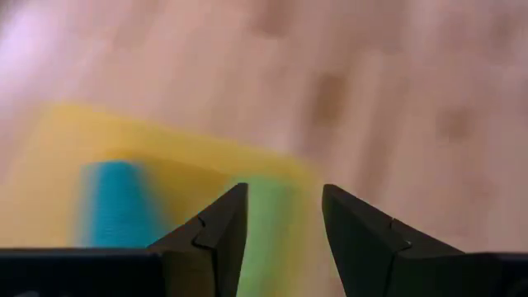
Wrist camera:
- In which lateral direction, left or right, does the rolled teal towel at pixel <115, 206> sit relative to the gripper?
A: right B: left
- B
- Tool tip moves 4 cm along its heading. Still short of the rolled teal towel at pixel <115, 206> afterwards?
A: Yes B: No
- A
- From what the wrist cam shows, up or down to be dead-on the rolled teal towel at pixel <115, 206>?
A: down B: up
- A
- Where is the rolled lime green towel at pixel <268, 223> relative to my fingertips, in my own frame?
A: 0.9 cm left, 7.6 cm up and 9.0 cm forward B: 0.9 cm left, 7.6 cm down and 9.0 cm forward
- B
